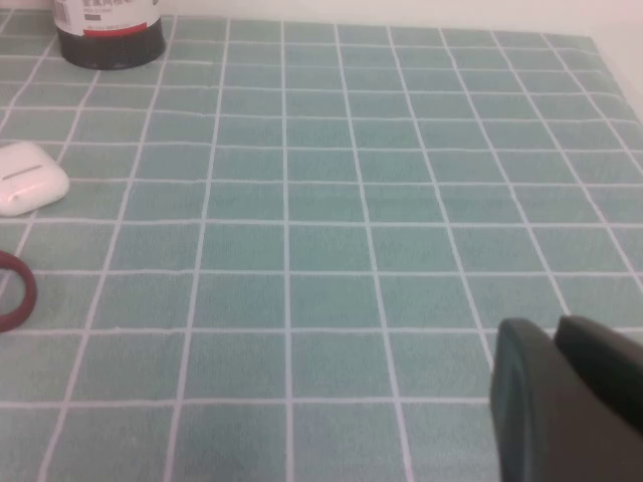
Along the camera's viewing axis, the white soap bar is 0.335 m out.
